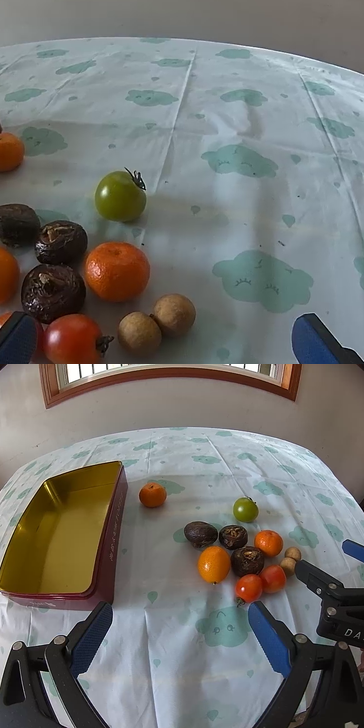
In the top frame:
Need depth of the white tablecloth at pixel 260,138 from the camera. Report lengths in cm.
About 30.0 cm.
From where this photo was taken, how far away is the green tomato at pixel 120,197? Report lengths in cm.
Looks like 20.8 cm.
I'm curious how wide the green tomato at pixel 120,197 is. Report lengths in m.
Roughly 0.037 m.
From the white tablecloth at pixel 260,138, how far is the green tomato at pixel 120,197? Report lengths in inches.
Roughly 7.0 in in a straight line.
